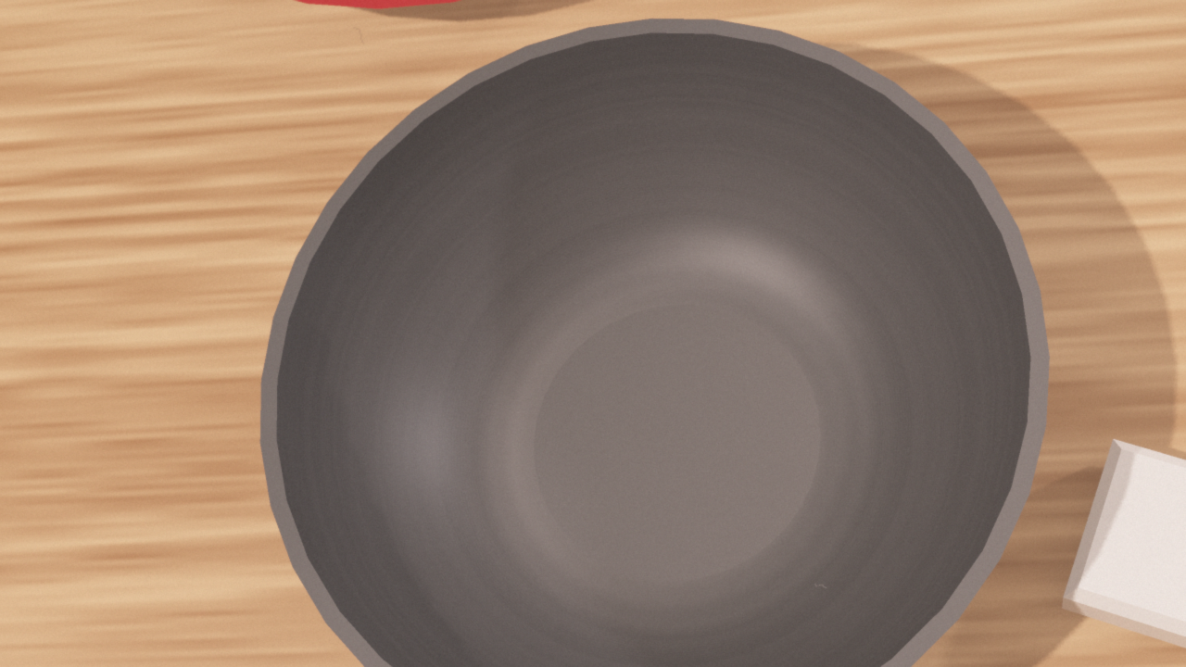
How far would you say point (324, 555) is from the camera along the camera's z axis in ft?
1.12

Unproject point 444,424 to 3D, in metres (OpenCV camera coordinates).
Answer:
(-0.028, 0.017, 0.376)

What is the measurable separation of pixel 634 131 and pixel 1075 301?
3.47 inches

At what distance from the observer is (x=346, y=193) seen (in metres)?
0.36

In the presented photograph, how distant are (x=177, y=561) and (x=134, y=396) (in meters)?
0.04

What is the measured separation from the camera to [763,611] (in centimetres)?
35.6

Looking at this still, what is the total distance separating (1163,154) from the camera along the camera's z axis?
1.242 ft

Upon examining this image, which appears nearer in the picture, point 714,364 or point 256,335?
point 714,364

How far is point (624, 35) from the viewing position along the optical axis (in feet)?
1.19

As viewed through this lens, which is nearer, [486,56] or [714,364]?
[714,364]

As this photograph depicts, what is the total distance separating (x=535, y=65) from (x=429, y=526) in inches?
3.40

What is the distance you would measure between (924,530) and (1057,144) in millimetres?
87

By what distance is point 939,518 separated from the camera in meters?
0.34

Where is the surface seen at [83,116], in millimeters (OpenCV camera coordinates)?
(-109, -47, 429)

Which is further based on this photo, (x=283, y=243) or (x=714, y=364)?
(x=283, y=243)

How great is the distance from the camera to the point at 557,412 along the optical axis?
37.9 cm

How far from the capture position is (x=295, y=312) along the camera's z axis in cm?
35.5

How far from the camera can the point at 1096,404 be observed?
1.194 feet

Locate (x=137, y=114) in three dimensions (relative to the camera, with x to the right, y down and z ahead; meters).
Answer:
(-0.097, -0.047, 0.426)

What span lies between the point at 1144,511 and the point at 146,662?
187 mm

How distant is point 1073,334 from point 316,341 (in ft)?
0.46
